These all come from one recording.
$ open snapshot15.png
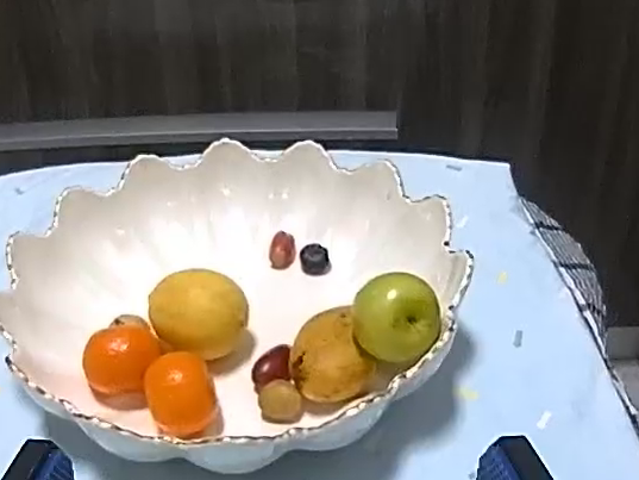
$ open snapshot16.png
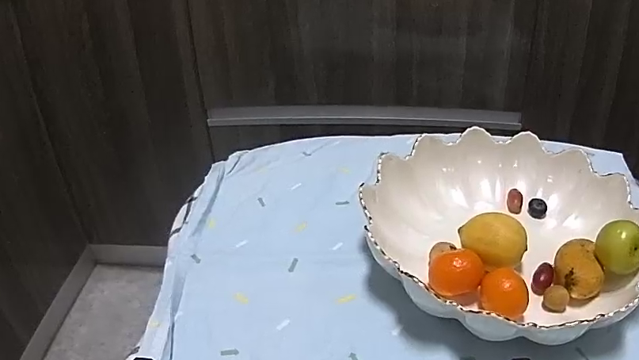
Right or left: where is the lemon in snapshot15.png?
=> left
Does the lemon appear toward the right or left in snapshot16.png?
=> right
